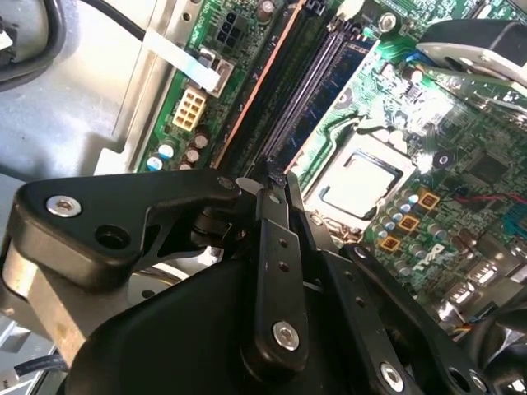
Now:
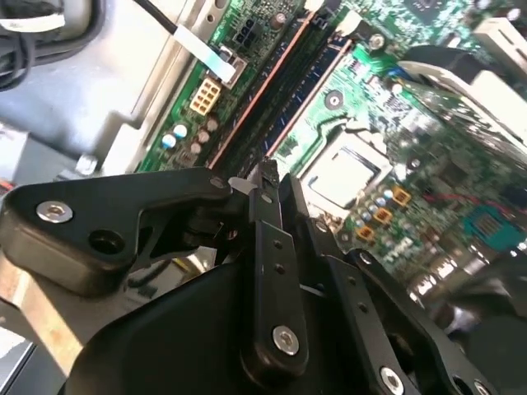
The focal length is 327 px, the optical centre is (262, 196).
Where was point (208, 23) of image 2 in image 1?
[185, 22]
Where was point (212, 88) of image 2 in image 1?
[195, 99]
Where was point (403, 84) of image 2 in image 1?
[423, 70]
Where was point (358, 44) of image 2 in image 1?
[365, 28]
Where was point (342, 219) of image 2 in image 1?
[362, 230]
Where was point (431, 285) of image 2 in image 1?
[469, 292]
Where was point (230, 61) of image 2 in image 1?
[214, 65]
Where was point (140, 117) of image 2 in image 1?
[122, 137]
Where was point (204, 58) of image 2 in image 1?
[181, 65]
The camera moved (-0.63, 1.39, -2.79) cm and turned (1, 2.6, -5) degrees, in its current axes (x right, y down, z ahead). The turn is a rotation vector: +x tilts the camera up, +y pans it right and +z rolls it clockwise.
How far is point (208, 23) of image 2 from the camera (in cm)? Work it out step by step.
In image 1: (185, 22)
Lens distortion: small
With the camera's turn undone = (185, 22) rotated by (-1, -2.6, 5) degrees = (185, 21)
Parallax in x = 185 - 208 = -23 px
Pixels from centre = 185 - 262 = -77 px
Depth = (focal length · move right - pixels from centre · move ahead) / parallax = (327 · (-0.63) - (-77) · (-2.79)) / (-23) = (-206.01 - 214.83) / (-23) = -420.84 / (-23) = 18.3 cm
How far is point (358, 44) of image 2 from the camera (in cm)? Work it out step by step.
In image 1: (365, 28)
Lens distortion: small
With the camera's turn undone = (365, 28) rotated by (-1, -2.6, 5) degrees = (362, 46)
Parallax in x = 362 - 358 = 4 px, too small to triangulate
Depth by eye ≈ 18.5 cm
